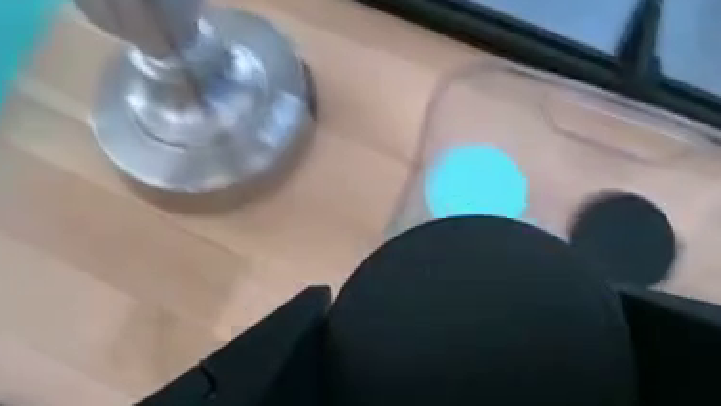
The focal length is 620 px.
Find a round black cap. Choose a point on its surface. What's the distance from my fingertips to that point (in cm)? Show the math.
Where the fingertips would meet: pixel (472, 314), depth ~ 10.9 cm
Round black cap: pixel (480, 389), depth ~ 8.6 cm
Forward = object depth - fingertip depth = 8.6 - 10.9 = -2.3 cm
Right of the fingertips ~ -0.1 cm
Down from the fingertips ~ 0.6 cm
Distance = sqrt(forward**2 + right**2 + down**2) = sqrt((-2.3)**2 + (-0.1)**2 + 0.6**2) = 2.4 cm
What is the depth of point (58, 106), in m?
0.40
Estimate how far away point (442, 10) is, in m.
0.42
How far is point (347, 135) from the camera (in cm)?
39.5
